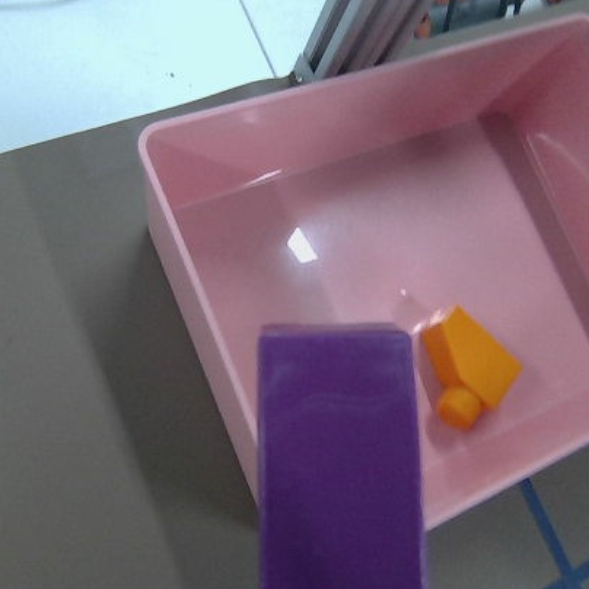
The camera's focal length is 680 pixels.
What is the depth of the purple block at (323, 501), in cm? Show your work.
Physical span ≈ 3.0 cm
Edges: (261, 502), (420, 501)
Apparent span = √((420 - 261)² + (502 - 501)²) = 159 px
Depth = focal length × physical span / apparent span = 680 × 3.0 / 159 = 12.8 cm
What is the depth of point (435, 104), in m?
0.456
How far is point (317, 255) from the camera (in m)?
0.454
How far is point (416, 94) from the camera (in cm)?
42.7
